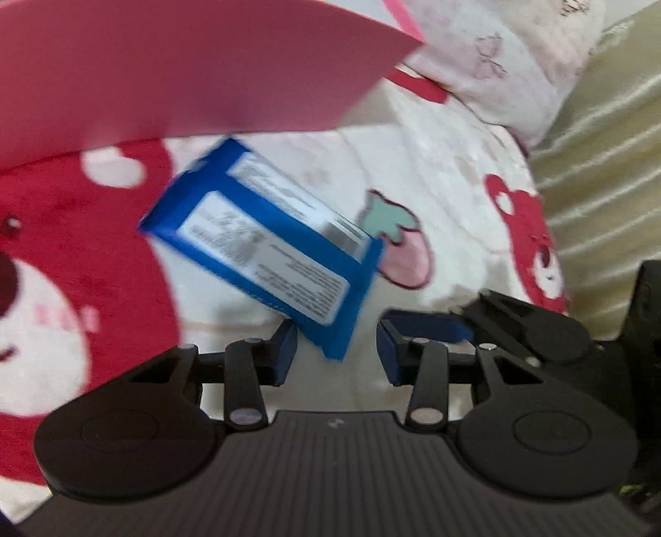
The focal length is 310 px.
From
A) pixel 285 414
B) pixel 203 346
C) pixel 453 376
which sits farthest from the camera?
pixel 203 346

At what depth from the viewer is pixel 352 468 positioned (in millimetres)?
45

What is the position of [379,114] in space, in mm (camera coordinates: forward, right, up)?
(257, 40, 128)

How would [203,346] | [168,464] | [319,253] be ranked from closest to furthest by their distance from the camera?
[168,464], [203,346], [319,253]

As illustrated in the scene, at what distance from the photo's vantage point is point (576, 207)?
584mm

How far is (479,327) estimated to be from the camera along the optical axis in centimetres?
15.2

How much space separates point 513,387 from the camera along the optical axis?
6.2 cm

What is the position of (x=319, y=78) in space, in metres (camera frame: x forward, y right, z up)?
(0.152, -0.009, 0.098)

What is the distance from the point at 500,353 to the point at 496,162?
369 millimetres

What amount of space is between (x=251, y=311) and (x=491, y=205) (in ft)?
0.978

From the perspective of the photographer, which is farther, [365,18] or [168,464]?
[365,18]

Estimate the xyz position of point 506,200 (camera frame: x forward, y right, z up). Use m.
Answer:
(0.355, 0.224, 0.072)

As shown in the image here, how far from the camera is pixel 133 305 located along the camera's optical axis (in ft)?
0.406

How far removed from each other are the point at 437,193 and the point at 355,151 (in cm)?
9.3

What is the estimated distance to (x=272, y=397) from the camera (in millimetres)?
147

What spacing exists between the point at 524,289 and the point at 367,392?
10.07 inches

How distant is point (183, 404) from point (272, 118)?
0.557ft

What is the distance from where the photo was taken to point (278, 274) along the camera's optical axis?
154mm

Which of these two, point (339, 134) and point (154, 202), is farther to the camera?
point (339, 134)

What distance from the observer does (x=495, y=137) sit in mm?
403

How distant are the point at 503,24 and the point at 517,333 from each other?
38.9 centimetres

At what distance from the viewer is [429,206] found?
0.258 metres

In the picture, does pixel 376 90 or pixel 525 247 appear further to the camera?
pixel 525 247
